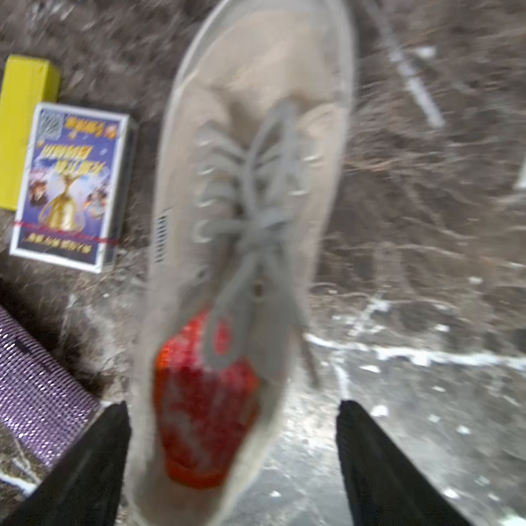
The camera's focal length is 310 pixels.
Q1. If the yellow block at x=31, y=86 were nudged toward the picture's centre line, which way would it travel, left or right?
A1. right

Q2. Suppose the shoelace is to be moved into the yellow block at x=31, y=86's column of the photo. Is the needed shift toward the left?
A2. yes

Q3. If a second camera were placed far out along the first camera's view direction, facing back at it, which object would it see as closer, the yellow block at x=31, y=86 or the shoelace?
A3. the yellow block

